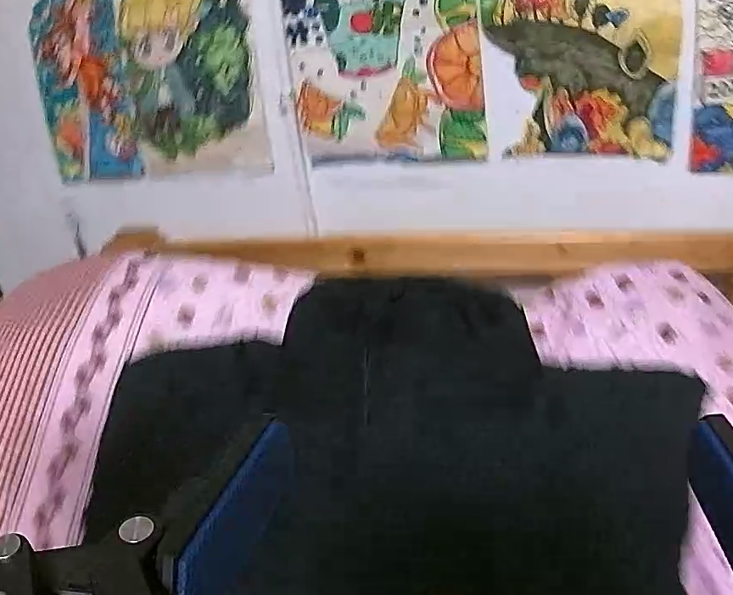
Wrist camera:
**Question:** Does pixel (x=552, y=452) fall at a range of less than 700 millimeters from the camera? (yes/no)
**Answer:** yes

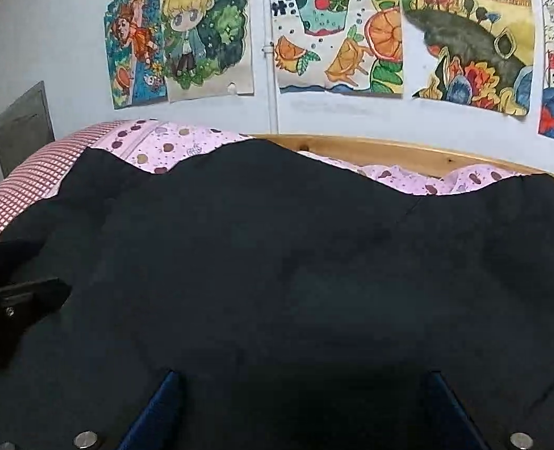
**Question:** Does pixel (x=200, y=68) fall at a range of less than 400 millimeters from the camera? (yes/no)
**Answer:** no

